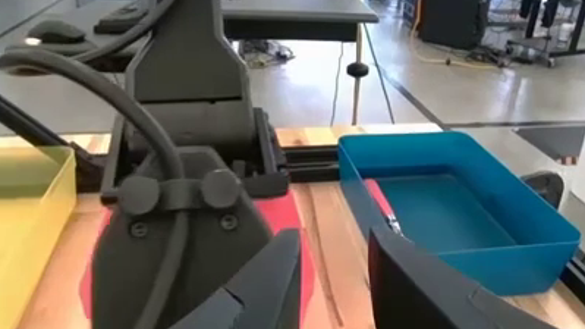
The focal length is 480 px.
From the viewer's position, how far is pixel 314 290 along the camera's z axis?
0.462m

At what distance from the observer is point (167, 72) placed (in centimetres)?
22.9

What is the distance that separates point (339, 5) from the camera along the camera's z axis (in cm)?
104.9

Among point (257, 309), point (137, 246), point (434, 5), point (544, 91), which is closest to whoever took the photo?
point (257, 309)

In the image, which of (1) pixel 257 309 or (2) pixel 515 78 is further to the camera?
(2) pixel 515 78

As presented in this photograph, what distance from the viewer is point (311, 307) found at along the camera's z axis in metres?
0.443

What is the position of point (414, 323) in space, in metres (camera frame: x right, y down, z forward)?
(0.020, 0.026, 0.079)

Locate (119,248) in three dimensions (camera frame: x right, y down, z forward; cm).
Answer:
(-5.3, 2.6, 14.5)

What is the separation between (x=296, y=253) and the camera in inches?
3.49

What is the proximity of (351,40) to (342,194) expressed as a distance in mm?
475

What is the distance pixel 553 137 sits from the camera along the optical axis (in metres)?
2.717

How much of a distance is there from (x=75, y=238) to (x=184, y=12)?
0.383m

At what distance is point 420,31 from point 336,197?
427.9 centimetres

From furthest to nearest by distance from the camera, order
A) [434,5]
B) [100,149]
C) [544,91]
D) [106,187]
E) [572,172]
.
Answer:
[434,5] → [544,91] → [572,172] → [100,149] → [106,187]

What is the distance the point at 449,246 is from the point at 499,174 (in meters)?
0.115

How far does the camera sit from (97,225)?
0.545 meters

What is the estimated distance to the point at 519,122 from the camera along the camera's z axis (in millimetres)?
2882

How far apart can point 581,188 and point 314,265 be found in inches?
83.97

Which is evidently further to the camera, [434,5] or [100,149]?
[434,5]

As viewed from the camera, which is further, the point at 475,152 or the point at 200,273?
the point at 475,152

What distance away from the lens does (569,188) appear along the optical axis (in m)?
2.257

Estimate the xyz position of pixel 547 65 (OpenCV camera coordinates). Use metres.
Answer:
(2.150, -0.834, 3.969)

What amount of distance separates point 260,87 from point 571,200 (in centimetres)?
200.4
